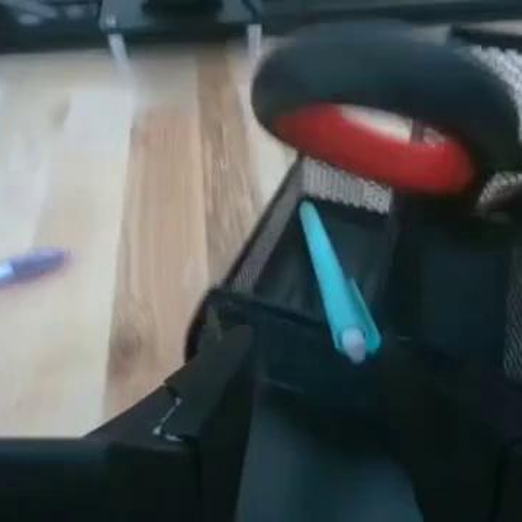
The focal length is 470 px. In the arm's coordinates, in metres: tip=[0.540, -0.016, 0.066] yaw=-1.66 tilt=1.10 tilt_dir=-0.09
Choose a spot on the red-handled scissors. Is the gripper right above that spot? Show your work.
Red-handled scissors: pixel (354, 64)
Where the gripper would land: (320, 343)
Offset right in the image: about -0.002 m
Offset up in the image: about -0.001 m
Image right, in the arm's axes = (cos(yaw), sin(yaw)) = (cos(-1.66), sin(-1.66)) = (-0.089, -0.996)
Image up, in the arm's axes = (-sin(yaw), cos(yaw)) = (0.996, -0.089)
Move = offset right * image right + offset up * image up = -0.002 * (-0.089, -0.996) + (-0.001) * (0.996, -0.089) = (-0.001, 0.002) m
Target = tip + move = (0.540, -0.016) + (-0.001, 0.002) = (0.539, -0.014) m
Distance to move = sqrt((-0.001)^2 + 0.002^2) = 0.002 m
Lined up (within 0.02 m)? 0.002 < 0.02, so yes
